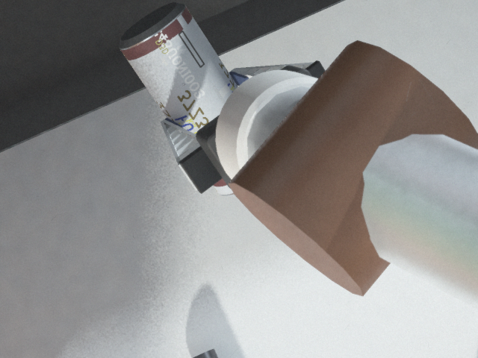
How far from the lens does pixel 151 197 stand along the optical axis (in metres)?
0.97

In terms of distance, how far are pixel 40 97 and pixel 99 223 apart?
130mm

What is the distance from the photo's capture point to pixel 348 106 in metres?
0.55

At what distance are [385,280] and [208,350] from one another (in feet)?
0.50

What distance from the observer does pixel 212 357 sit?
92.1 cm

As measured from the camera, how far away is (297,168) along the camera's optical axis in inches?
21.54

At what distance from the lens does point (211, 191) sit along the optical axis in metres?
0.97

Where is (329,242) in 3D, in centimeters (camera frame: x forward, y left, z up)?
(53.9, -4.1, -2.8)

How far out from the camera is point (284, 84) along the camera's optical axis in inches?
25.25

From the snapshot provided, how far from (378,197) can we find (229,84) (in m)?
0.30

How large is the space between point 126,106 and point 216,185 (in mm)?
170

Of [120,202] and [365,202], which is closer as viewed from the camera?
[365,202]

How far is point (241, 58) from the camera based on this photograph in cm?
98.5

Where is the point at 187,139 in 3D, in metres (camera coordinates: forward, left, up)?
(0.756, 0.032, 0.025)

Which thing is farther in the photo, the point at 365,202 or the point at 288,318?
the point at 288,318

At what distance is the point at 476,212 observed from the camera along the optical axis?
50.6cm

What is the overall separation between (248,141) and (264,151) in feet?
0.24

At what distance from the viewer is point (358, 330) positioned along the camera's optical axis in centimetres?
94.6

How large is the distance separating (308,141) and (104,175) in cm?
44.1

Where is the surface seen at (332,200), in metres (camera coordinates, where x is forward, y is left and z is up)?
(0.540, -0.042, -0.010)
